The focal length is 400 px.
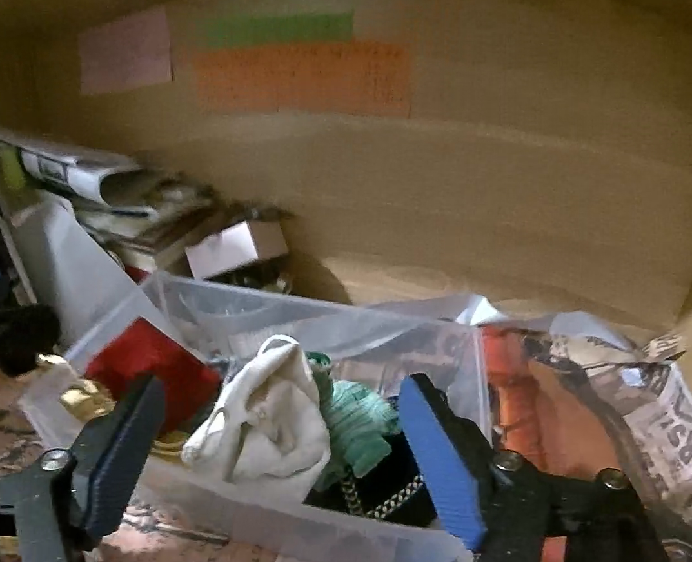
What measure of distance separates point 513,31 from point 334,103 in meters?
0.166

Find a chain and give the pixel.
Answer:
(401, 497)

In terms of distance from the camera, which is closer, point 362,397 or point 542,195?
point 362,397

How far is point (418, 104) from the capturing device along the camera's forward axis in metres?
0.299

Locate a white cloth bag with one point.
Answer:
(271, 428)

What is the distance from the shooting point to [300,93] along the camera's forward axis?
1.046ft

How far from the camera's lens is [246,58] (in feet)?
1.023

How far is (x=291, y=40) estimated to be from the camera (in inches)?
11.59

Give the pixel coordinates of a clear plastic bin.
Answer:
[329,538]

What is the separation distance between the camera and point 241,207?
0.358 meters

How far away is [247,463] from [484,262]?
10.60 inches

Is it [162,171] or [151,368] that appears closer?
[151,368]

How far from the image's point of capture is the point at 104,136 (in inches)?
15.15

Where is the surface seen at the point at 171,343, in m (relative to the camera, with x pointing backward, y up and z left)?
(-0.249, -0.043, 0.117)

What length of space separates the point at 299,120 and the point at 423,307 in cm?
20.8

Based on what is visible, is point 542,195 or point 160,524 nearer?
point 160,524

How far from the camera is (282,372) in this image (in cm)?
20.5

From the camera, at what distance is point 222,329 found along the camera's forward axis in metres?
0.329

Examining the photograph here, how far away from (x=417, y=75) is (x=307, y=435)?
10.76 inches

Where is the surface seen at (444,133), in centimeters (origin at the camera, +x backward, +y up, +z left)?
(-30.5, 12.0, -8.4)
